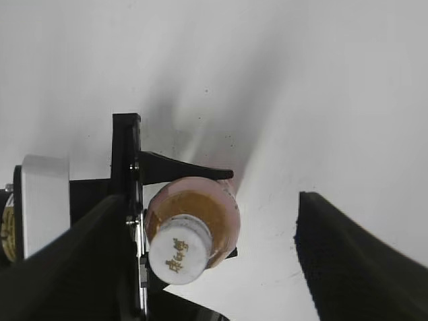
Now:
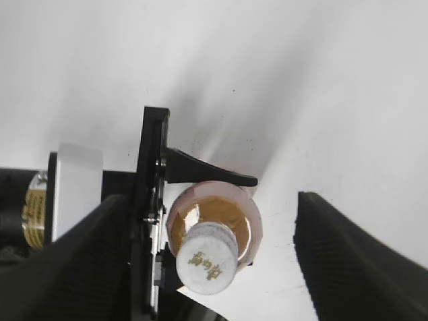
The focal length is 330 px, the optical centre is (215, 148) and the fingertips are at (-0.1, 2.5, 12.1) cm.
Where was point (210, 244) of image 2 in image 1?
[180, 235]
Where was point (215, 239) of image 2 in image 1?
[185, 229]
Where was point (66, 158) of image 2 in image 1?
[31, 171]
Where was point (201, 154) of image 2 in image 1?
[181, 156]
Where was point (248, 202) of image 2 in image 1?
[222, 193]
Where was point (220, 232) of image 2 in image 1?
[190, 223]
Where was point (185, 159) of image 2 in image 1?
[160, 160]
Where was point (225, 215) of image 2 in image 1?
[198, 208]
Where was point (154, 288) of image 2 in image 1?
[141, 291]
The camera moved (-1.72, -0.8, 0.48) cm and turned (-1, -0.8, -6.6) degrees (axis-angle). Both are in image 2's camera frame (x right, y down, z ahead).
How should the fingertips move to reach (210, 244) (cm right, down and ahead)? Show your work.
Same point in image 1: (180, 235)
Lens distortion: small
With the camera's turn undone = (180, 235) rotated by (1, 0.8, 6.6) degrees = (175, 224)
Disparity in x = 175 - 210 = -35 px
Pixels from centre = 175 - 215 = -40 px
Depth = (focal length × move right - pixels from centre × move ahead) / disparity = (330 × (-1.72) - (-40) × 0.48) / (-35) = (-567.6 - (-19.2)) / (-35) = -548.4 / (-35) = 15.7 cm
Right of the camera = (x - centre x) × depth / focal length = (210 - 215) × 15.7 / 330 = -0.2 cm
Down from the camera = (y - centre y) × depth / focal length = (244 - 148) × 15.7 / 330 = 4.6 cm
Offset = (right, down, depth) - fingertips = (-0.2, 4.6, 15.7) - (-0.1, 2.5, 12.1) = (-0.1, 2.1, 3.6) cm
Would the fingertips close on that exact spot? no
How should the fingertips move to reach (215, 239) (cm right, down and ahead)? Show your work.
Same point in image 1: (185, 229)
Lens distortion: small
With the camera's turn undone = (185, 229) rotated by (1, 0.8, 6.6) degrees = (181, 219)
Disparity in x = 181 - 215 = -34 px
Pixels from centre = 181 - 215 = -34 px
Depth = (focal length × move right - pixels from centre × move ahead) / disparity = (330 × (-1.72) - (-34) × 0.48) / (-34) = (-567.6 - (-16.32)) / (-34) = -551.28 / (-34) = 16.2 cm
Right of the camera = (x - centre x) × depth / focal length = (215 - 215) × 16.2 / 330 = 0.0 cm
Down from the camera = (y - centre y) × depth / focal length = (239 - 148) × 16.2 / 330 = 4.5 cm
Offset = (right, down, depth) - fingertips = (0.0, 4.5, 16.2) - (-0.1, 2.5, 12.1) = (0.1, 2.0, 4.1) cm
Would the fingertips close on that exact spot? no
